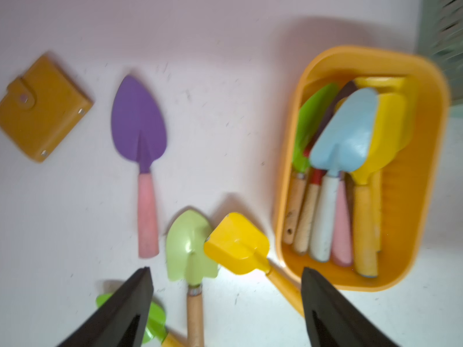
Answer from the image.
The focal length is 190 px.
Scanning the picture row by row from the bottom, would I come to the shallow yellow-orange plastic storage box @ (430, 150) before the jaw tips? No.
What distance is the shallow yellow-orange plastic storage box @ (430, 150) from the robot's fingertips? Looks like 265 millimetres.
